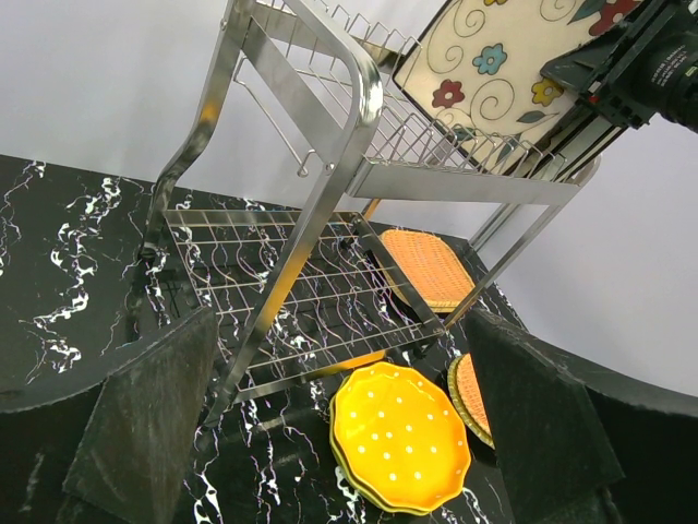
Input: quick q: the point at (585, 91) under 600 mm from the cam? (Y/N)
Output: Y
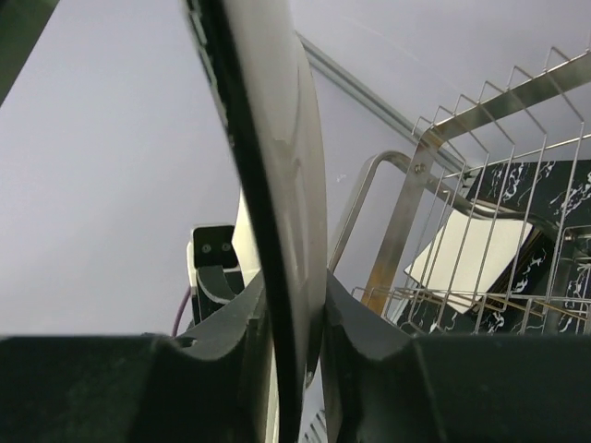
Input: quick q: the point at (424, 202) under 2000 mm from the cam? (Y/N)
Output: Y
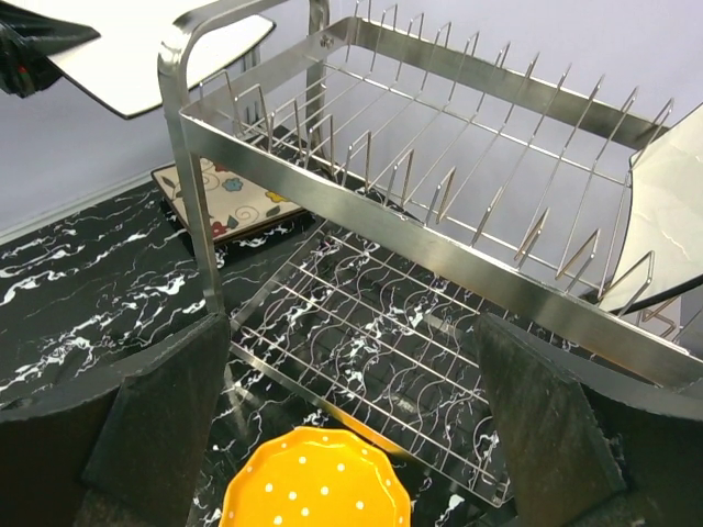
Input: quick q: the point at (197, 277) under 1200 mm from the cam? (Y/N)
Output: Y
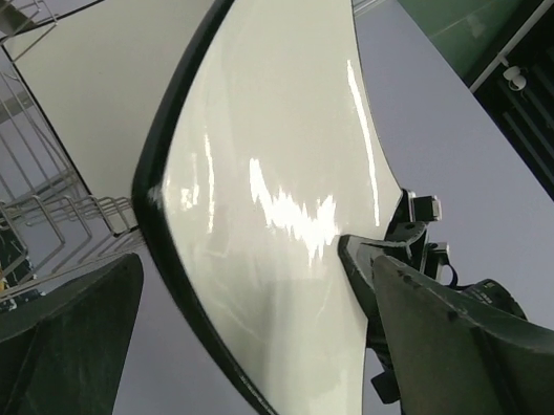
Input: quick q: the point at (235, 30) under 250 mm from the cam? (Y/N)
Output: Y
